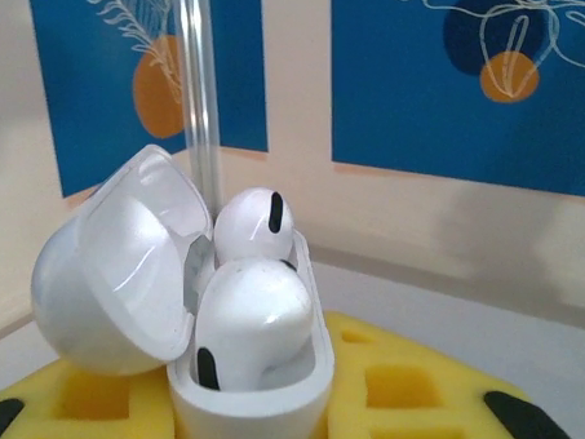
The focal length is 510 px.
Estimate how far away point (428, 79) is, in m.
0.642
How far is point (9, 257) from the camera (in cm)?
61.3
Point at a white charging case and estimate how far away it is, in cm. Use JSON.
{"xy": [91, 298], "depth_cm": 5.2}
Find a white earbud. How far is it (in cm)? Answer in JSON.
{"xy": [253, 225], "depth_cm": 8.9}
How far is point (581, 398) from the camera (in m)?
0.452
